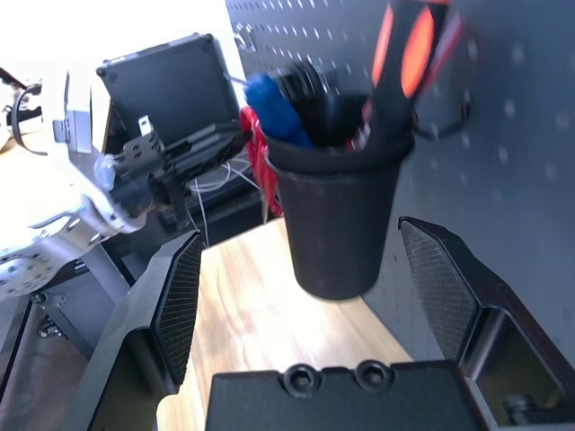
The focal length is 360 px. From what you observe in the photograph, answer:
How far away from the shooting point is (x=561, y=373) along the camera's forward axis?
0.065 metres

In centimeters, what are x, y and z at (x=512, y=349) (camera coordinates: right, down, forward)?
(5.0, 2.9, 7.6)

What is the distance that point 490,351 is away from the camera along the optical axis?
8.4 centimetres

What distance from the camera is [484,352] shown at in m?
0.085

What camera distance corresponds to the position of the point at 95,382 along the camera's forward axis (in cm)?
6.8

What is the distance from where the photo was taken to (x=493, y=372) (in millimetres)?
83

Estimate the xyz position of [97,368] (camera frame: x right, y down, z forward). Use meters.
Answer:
(-0.038, 0.031, 0.071)

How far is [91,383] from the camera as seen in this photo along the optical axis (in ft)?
0.224

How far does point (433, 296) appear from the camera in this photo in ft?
0.346

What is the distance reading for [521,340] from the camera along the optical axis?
0.073 m

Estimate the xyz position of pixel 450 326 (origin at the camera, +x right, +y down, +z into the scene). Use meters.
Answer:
(0.045, 0.030, 0.094)

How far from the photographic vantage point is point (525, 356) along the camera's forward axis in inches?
2.84
